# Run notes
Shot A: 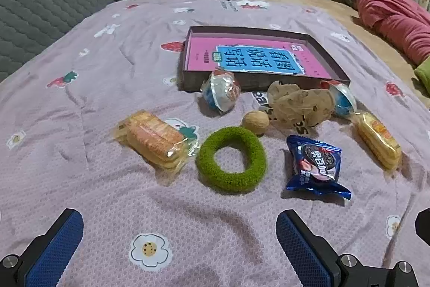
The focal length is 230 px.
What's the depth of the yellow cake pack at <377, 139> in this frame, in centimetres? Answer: about 22 centimetres
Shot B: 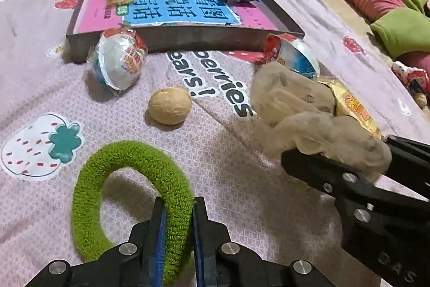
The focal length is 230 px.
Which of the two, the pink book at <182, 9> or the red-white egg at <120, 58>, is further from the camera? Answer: the pink book
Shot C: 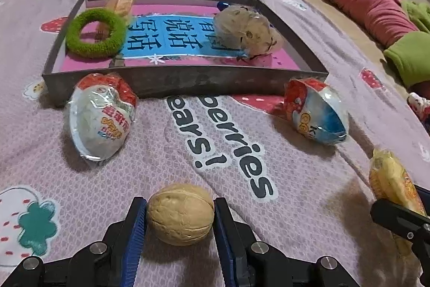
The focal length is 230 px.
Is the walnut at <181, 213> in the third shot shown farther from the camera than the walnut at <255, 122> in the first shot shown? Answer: nope
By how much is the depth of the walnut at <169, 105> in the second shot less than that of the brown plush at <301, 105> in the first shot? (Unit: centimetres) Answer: 8 centimetres
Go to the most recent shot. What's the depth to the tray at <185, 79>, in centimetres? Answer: about 20 centimetres
